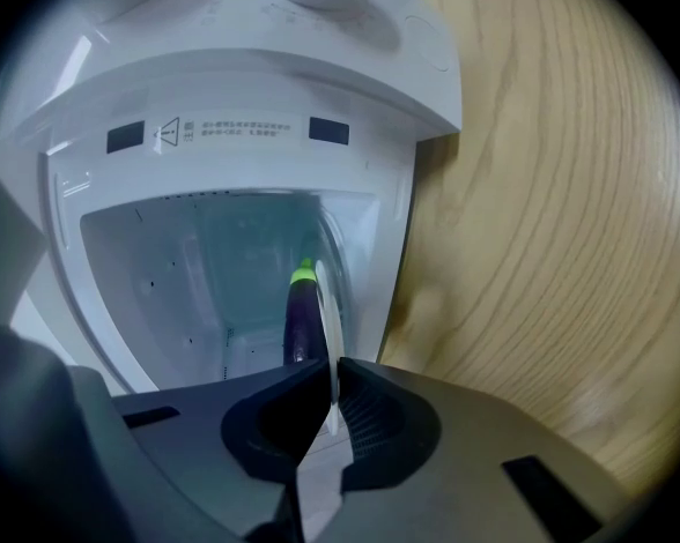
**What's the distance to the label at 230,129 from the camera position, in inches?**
approx. 2.3in

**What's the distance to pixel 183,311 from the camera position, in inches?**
approx. 8.1in

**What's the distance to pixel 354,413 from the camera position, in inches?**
approx. 3.4in

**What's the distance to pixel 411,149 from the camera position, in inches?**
approx. 4.0in

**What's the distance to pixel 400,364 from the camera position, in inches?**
approx. 7.0in

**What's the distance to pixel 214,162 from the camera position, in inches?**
approx. 2.4in

